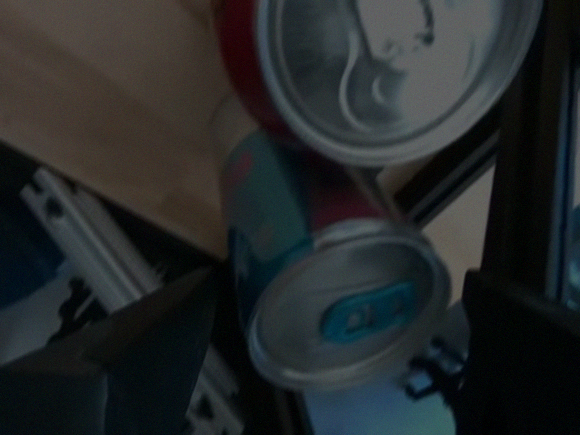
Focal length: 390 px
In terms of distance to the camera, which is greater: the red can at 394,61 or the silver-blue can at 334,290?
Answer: the silver-blue can
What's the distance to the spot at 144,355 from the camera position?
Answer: 69 mm
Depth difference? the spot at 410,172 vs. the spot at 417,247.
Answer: 141 mm
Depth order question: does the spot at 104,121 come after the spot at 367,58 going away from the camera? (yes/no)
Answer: yes
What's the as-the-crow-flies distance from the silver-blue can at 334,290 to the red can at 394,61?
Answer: 53 mm
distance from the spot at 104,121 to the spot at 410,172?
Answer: 167 mm
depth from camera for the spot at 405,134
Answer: 79 mm
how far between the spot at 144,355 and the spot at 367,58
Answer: 65 mm
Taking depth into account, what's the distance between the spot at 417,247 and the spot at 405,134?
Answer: 29 mm
